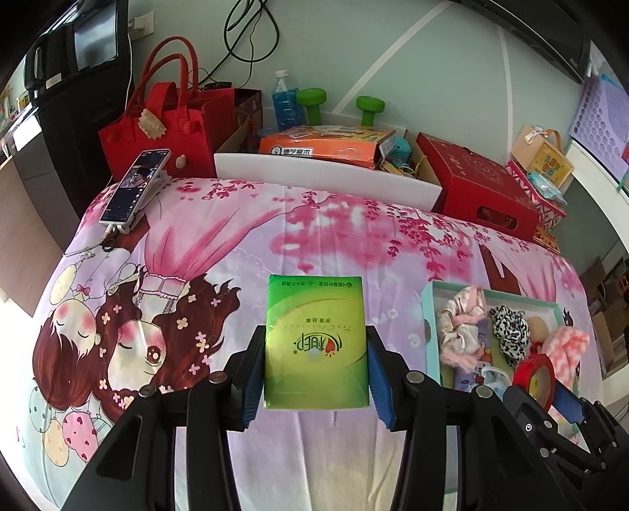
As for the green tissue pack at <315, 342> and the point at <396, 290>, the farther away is the point at <396, 290>.
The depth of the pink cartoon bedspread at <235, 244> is 28.7 cm.
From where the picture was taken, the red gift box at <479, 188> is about 40.5 cm away.
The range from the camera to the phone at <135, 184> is 29.5 cm.
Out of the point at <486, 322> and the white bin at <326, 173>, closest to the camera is the point at <486, 322>.
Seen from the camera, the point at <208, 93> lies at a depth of 34.6 cm.
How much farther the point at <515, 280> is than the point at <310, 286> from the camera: 19.4 cm.
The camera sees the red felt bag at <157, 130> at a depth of 32.7 cm.
